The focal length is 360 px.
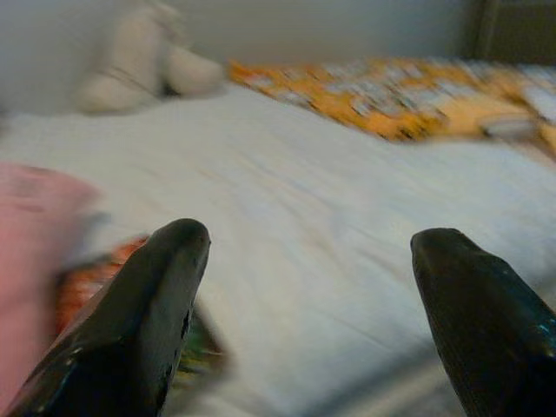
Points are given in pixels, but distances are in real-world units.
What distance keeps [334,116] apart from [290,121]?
0.363 feet

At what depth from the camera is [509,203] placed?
20.24 inches

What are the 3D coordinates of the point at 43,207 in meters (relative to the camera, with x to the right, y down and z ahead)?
(-0.267, -0.002, 0.397)

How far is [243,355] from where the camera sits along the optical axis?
322 millimetres

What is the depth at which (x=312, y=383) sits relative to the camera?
0.325 metres

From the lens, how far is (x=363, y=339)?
13.82 inches

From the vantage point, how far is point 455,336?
77 mm

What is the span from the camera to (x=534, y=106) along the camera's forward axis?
26.55 inches

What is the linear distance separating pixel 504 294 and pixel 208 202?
1.701ft

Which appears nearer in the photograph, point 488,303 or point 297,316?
point 488,303

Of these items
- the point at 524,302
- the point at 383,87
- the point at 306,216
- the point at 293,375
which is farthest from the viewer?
the point at 383,87

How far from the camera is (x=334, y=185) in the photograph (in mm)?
583

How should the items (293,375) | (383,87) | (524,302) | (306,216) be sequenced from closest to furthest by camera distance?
(524,302)
(293,375)
(306,216)
(383,87)

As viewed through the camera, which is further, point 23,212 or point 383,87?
point 383,87

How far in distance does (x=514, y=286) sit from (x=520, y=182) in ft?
1.957

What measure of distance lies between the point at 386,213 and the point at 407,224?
36 mm

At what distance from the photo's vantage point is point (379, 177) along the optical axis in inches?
23.42

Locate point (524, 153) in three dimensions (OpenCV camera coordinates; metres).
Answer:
(0.432, -0.099, 0.629)

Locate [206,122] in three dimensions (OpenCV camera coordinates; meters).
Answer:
(-0.199, -0.232, 0.948)

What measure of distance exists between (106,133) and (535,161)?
0.953m

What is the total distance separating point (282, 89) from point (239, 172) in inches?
26.37

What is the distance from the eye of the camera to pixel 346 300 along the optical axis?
0.375 m

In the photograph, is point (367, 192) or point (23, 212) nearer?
point (23, 212)
